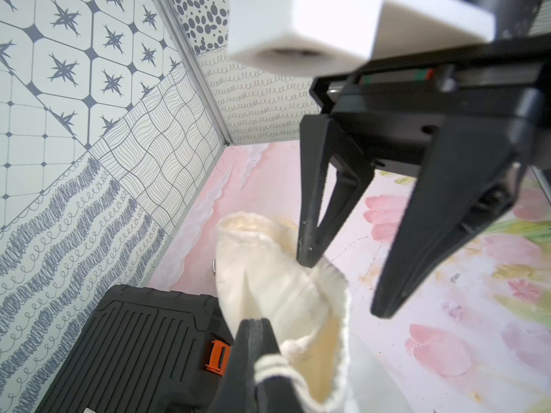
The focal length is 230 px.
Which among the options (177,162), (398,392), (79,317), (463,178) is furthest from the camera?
(177,162)

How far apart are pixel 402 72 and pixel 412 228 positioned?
0.064 meters

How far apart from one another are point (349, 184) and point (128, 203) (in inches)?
20.22

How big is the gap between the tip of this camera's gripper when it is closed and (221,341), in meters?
0.297

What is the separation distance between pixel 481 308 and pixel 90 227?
2.140ft

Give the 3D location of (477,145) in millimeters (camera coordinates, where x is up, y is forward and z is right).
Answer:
(19, 82, 66)

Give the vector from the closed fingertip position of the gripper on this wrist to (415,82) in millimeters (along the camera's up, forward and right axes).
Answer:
(96, 4, 66)

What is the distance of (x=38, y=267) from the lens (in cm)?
35.3

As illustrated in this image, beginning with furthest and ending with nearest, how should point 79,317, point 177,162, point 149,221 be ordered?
point 177,162, point 149,221, point 79,317

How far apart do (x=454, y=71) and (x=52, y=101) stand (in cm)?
54.4

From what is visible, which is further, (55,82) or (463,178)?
(55,82)

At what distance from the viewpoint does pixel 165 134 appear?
1.957 feet

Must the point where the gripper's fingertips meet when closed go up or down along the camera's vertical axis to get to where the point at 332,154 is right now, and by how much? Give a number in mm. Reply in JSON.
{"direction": "up", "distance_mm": 75}

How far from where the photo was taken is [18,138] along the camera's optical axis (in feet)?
1.065

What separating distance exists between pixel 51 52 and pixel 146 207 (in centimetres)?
32.0

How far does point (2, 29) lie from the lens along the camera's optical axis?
0.305 metres

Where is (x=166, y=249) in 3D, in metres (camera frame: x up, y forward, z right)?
(-0.104, 0.587, -0.288)

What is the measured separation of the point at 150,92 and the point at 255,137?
368 mm

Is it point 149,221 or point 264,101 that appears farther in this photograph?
point 264,101

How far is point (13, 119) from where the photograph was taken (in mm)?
320

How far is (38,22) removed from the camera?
13.51 inches

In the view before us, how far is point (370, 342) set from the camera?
0.347 m

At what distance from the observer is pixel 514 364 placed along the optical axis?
0.302m

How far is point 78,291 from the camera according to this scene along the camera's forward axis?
1.342ft

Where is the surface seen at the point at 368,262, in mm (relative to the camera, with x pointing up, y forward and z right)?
(-89, 419, 158)

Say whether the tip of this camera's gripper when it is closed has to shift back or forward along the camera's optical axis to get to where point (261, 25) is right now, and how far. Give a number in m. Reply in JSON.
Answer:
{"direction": "back", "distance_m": 0.035}

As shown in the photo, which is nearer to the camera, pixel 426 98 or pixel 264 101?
pixel 426 98
